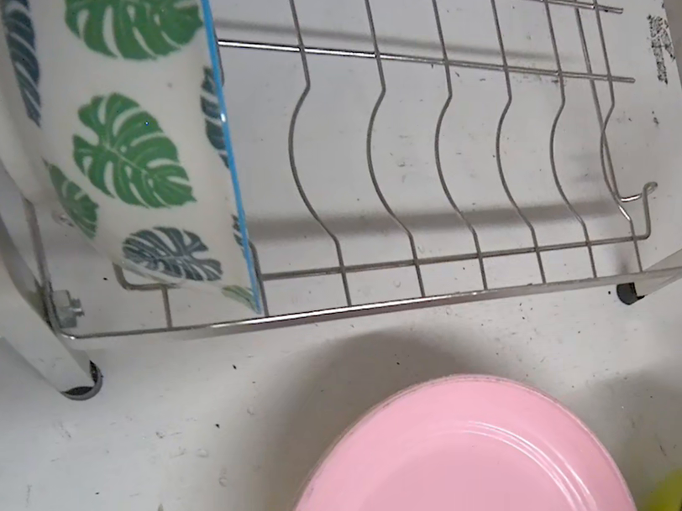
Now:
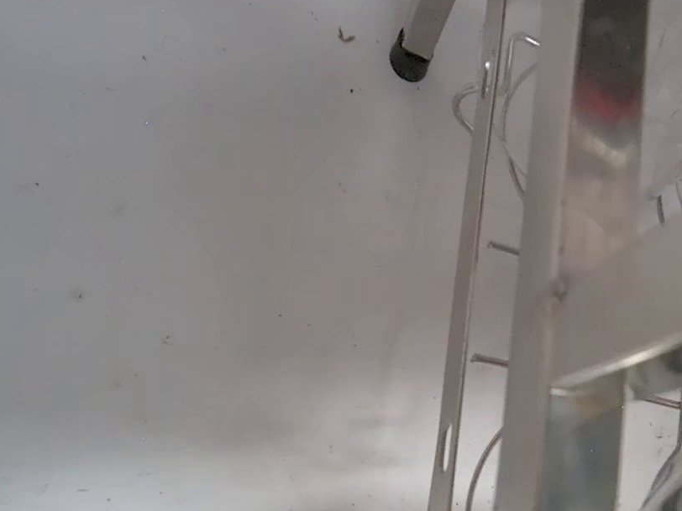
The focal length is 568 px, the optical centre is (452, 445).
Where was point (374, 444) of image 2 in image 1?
hidden
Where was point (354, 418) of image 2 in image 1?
hidden
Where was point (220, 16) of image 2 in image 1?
out of view
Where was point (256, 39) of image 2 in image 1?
out of view
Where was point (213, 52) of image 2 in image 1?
out of view
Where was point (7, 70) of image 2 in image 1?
out of view
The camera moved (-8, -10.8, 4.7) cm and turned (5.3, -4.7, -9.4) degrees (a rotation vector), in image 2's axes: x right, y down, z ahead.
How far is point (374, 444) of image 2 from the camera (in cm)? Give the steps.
Same point in image 1: hidden, so can't triangulate
Estimated depth ~ 21.4 cm
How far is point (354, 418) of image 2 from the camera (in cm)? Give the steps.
Same point in image 1: hidden, so can't triangulate
Estimated depth ~ 21.2 cm
